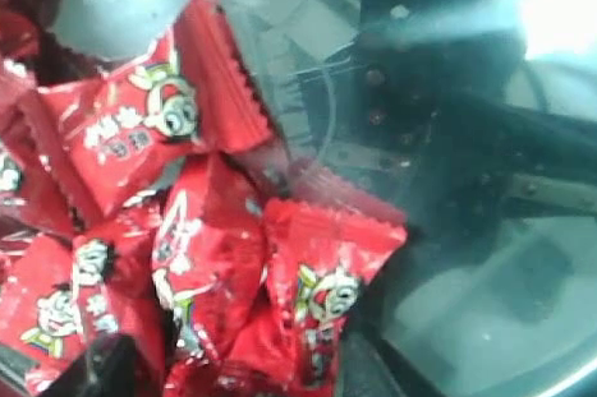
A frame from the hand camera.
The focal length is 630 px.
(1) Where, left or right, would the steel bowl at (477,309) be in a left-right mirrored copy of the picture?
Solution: left
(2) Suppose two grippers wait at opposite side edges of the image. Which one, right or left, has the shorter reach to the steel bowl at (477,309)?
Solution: right
